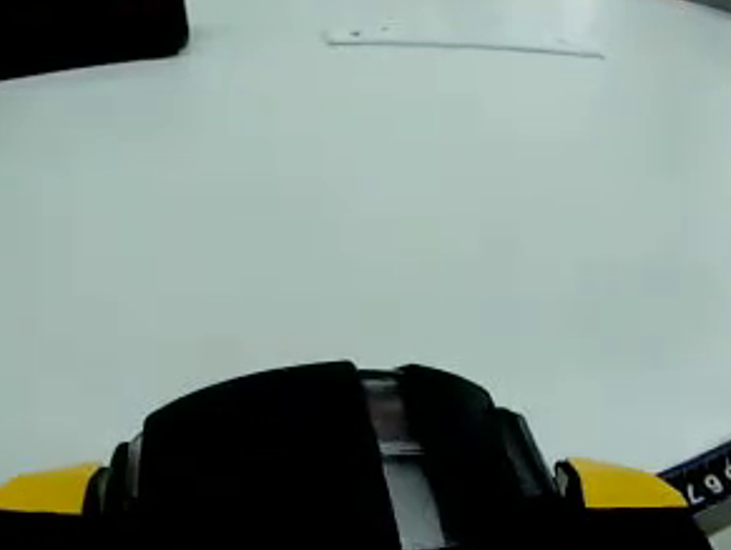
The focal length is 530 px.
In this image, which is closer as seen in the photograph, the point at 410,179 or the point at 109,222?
the point at 109,222

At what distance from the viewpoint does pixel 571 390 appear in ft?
0.620

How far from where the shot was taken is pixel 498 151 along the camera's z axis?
320mm

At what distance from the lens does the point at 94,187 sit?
0.261m

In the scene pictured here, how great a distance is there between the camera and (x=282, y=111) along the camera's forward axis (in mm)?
339

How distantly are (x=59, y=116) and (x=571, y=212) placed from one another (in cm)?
34.4

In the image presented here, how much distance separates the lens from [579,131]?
0.355m

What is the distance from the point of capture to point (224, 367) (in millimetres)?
186

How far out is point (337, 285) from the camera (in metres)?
0.223

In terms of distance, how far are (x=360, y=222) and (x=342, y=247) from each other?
2.1 centimetres

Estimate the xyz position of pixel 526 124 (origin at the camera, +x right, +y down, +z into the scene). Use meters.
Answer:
(0.115, -0.105, 0.354)

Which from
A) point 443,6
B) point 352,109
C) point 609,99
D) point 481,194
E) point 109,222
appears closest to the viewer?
point 109,222

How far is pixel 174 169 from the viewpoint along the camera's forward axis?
279mm

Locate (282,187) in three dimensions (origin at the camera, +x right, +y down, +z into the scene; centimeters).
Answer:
(-4.3, -4.6, 27.3)

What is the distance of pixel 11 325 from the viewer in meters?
0.187

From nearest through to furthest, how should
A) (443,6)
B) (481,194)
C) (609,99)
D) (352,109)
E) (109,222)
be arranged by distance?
(109,222) < (481,194) < (352,109) < (609,99) < (443,6)

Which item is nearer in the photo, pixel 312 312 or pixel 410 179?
pixel 312 312

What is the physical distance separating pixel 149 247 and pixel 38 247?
59mm

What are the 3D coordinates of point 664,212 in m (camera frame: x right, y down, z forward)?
(0.182, -0.034, 0.285)

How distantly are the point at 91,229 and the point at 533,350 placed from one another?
209mm

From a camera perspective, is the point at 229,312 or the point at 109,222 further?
the point at 109,222

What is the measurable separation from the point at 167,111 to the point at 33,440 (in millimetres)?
249

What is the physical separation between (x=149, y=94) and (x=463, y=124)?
22.9 centimetres
